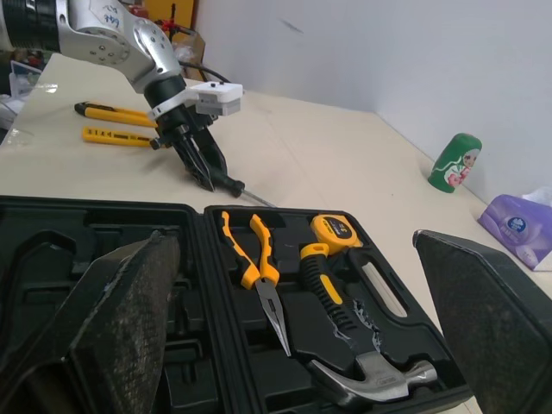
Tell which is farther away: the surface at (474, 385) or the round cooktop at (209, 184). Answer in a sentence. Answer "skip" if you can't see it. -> skip
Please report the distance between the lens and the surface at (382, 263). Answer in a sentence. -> From the lens, the surface at (382, 263) is about 14.1 in away.
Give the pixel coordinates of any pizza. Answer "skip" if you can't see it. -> skip
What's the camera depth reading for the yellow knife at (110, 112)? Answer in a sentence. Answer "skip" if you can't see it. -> As far as I can tell, the yellow knife at (110, 112) is 19.4 in from the camera.
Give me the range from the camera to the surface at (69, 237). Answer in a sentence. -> From the lens, the surface at (69, 237) is about 10.9 in away.
